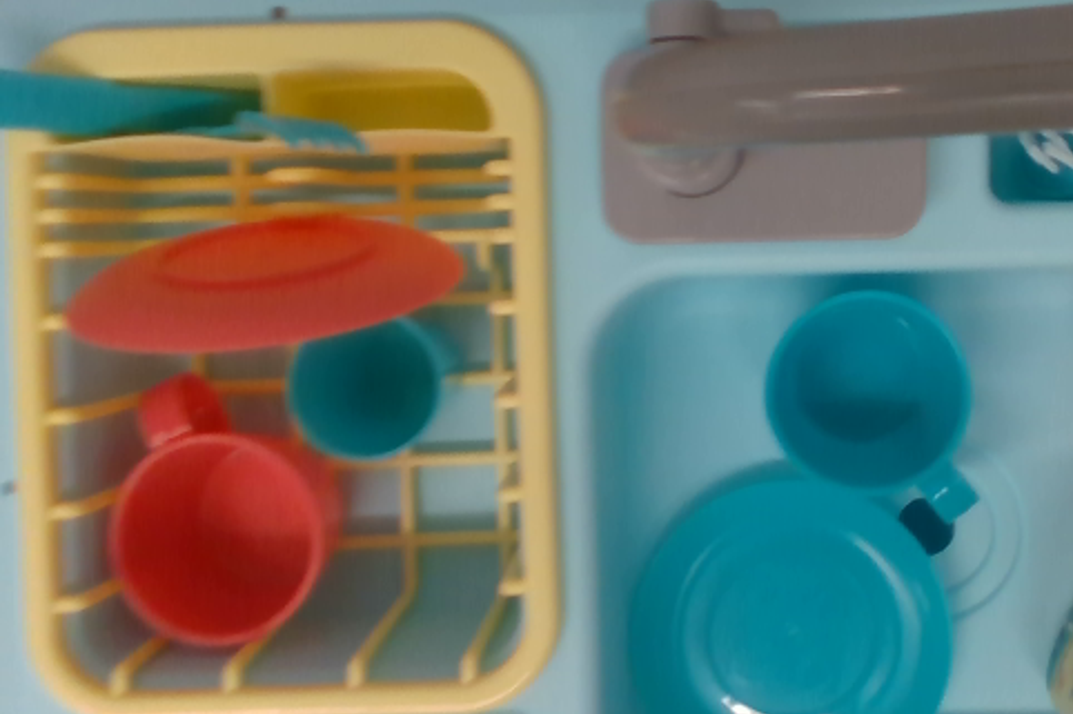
Question: Grasp planning: width of the small teal cup at (869, 377)? Answer in a sentence.
Answer: The span of the small teal cup at (869, 377) from edge to edge is 5.7cm.

